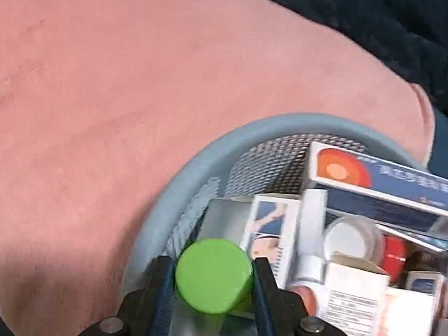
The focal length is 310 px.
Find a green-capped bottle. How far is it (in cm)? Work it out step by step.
Location: (214, 275)
Opposite edges: (175, 277), (251, 277)
Size in pixels = 251 − 175 = 76 px
Actual size ≈ 2.6 cm
Distance from the camera = focal length × actual size ÷ size in pixels = 310 × 2.6 ÷ 76 = 10.6 cm
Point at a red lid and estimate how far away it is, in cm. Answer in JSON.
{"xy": [394, 253], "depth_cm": 15.8}
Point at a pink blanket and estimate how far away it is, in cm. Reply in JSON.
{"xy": [116, 93], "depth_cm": 23.9}
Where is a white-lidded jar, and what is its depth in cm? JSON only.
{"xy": [351, 238], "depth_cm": 16.5}
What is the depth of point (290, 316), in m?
0.081
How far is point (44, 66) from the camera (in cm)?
22.3
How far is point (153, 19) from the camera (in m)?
0.297
